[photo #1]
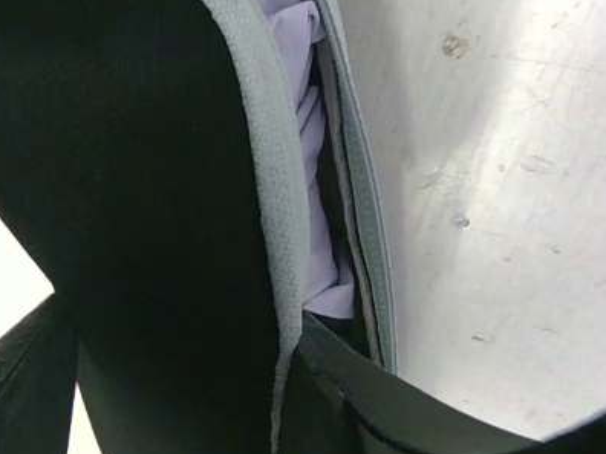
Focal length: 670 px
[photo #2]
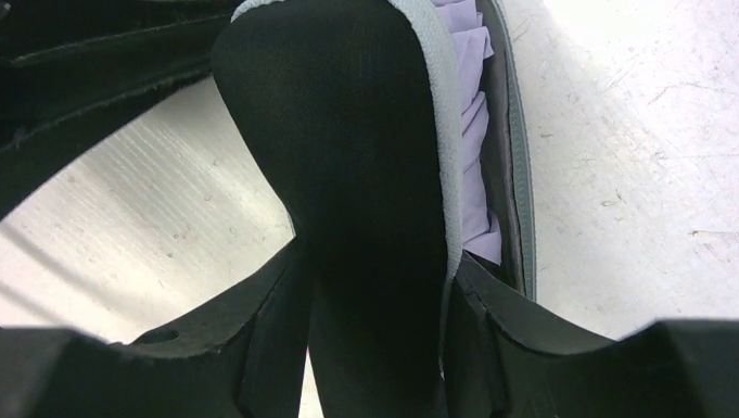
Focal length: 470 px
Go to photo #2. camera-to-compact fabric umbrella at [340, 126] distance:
10.6cm
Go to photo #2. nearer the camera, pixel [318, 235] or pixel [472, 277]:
Pixel [472, 277]
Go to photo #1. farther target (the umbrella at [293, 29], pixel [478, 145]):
Pixel [478, 145]
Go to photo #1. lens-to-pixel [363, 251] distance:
13.9cm
